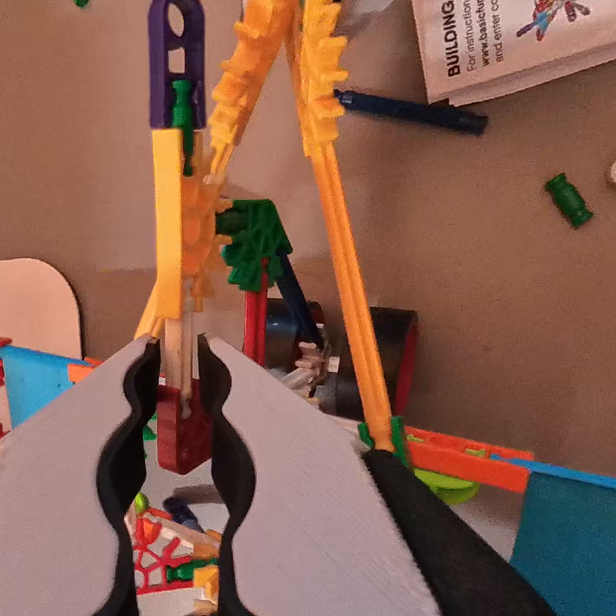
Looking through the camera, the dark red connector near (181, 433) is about 13.0 centimetres away.
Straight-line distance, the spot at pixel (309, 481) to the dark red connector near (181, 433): 5.2 centimetres.
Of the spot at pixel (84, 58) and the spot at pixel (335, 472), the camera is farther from the spot at pixel (84, 58).
